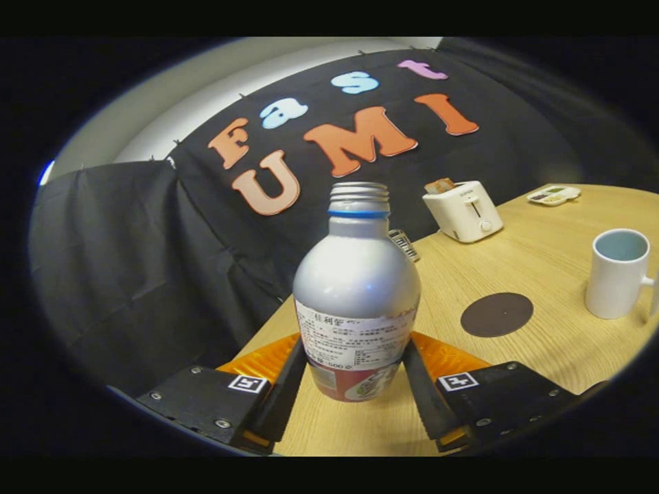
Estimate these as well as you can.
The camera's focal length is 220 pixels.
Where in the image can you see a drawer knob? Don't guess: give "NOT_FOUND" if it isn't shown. NOT_FOUND
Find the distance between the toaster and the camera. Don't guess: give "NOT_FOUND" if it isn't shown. Roughly 46.5 cm from the viewpoint.
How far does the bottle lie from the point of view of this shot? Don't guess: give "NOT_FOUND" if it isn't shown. About 9.2 cm from the camera.
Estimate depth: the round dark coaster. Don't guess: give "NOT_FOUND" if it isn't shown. Approximately 25.1 cm.
